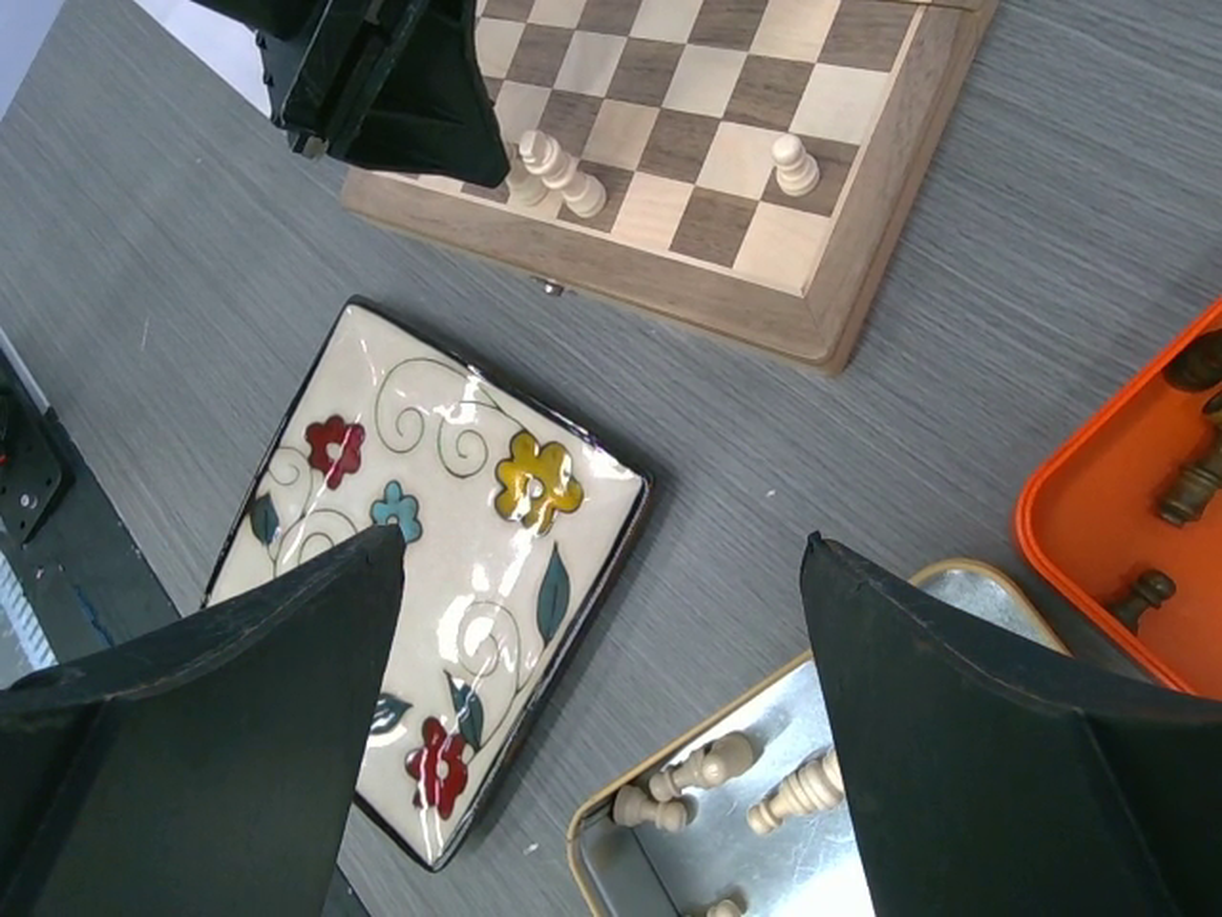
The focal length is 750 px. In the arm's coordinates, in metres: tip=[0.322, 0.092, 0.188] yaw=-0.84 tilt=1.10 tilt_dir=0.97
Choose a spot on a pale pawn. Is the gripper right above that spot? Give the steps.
Pale pawn: pixel (728, 759)
Where the gripper would land: (782, 571)
Gap right in the picture: about -0.018 m
Gap up in the picture: about -0.071 m
Picture right, in the arm's axes = (cos(yaw), sin(yaw)) = (cos(-0.84), sin(-0.84)) = (0.667, -0.745)
Picture up, in the arm's axes = (-sin(yaw), cos(yaw)) = (0.745, 0.667)
Move = gap right * picture right + gap up * picture up = -0.018 * (0.667, -0.745) + (-0.071) * (0.745, 0.667) = (-0.065, -0.034) m
Goal = tip + move = (0.322, 0.092) + (-0.065, -0.034) = (0.257, 0.058) m
Length of the move = sqrt((-0.065)^2 + (-0.034)^2) = 0.073 m
Lined up (within 0.02 m)? 0.073 >= 0.02, so no
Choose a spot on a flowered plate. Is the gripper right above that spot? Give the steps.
Flowered plate: pixel (516, 511)
Where the gripper would land: (782, 571)
Gap right in the picture: about -0.120 m
Gap up in the picture: about 0.027 m
Picture right, in the arm's axes = (cos(yaw), sin(yaw)) = (cos(-0.84), sin(-0.84)) = (0.667, -0.745)
Picture up, in the arm's axes = (-sin(yaw), cos(yaw)) = (0.745, 0.667)
Move = gap right * picture right + gap up * picture up = -0.120 * (0.667, -0.745) + 0.027 * (0.745, 0.667) = (-0.060, 0.107) m
Goal = tip + move = (0.322, 0.092) + (-0.060, 0.107) = (0.262, 0.199) m
Length of the move = sqrt((-0.060)^2 + 0.107^2) = 0.123 m
Lined up (within 0.02 m)? 0.123 >= 0.02, so no
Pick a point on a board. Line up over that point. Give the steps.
Board: pixel (673, 96)
Where the gripper would land: (782, 571)
Gap right in the picture: about -0.035 m
Gap up in the picture: about 0.206 m
Picture right, in the arm's axes = (cos(yaw), sin(yaw)) = (cos(-0.84), sin(-0.84)) = (0.667, -0.745)
Picture up, in the arm's axes = (-sin(yaw), cos(yaw)) = (0.745, 0.667)
Move = gap right * picture right + gap up * picture up = -0.035 * (0.667, -0.745) + 0.206 * (0.745, 0.667) = (0.130, 0.163) m
Goal = tip + move = (0.322, 0.092) + (0.130, 0.163) = (0.452, 0.255) m
Length of the move = sqrt(0.130^2 + 0.163^2) = 0.208 m
Already lined up (within 0.02 m)? 0.208 >= 0.02, so no
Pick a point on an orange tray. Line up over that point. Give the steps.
Orange tray: pixel (1089, 526)
Where the gripper would land: (782, 571)
Gap right in the picture: about 0.110 m
Gap up in the picture: about 0.014 m
Picture right, in the arm's axes = (cos(yaw), sin(yaw)) = (cos(-0.84), sin(-0.84)) = (0.667, -0.745)
Picture up, in the arm's axes = (-sin(yaw), cos(yaw)) = (0.745, 0.667)
Move = gap right * picture right + gap up * picture up = 0.110 * (0.667, -0.745) + 0.014 * (0.745, 0.667) = (0.084, -0.073) m
Goal = tip + move = (0.322, 0.092) + (0.084, -0.073) = (0.406, 0.019) m
Length of the move = sqrt(0.084^2 + (-0.073)^2) = 0.111 m
Already lined up (within 0.02 m)? 0.111 >= 0.02, so no
